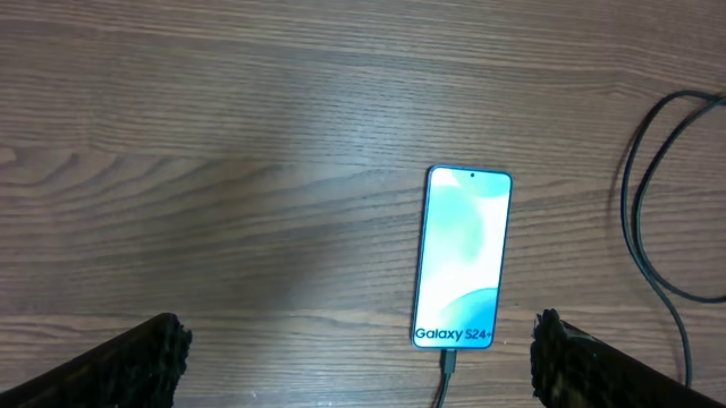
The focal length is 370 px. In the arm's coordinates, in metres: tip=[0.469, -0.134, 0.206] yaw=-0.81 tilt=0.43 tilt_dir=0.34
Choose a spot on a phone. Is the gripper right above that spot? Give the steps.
Phone: pixel (467, 192)
Where the gripper would land: (315, 228)
Error right in the image ~ 0.126 m
Error up in the image ~ 0.031 m
Image right, in the arm's axes = (cos(yaw), sin(yaw)) = (cos(-0.81), sin(-0.81)) = (0.689, -0.724)
Image up, in the arm's axes = (-sin(yaw), cos(yaw)) = (0.724, 0.689)
Move = error right * image right + error up * image up = 0.126 * (0.689, -0.724) + 0.031 * (0.724, 0.689) = (0.109, -0.070) m
New position = tip + move = (0.469, -0.134) + (0.109, -0.070) = (0.578, -0.204) m
Distance to move = sqrt(0.109**2 + (-0.070)**2) = 0.130 m
Lined up (within 0.02 m)? 0.130 >= 0.02, so no
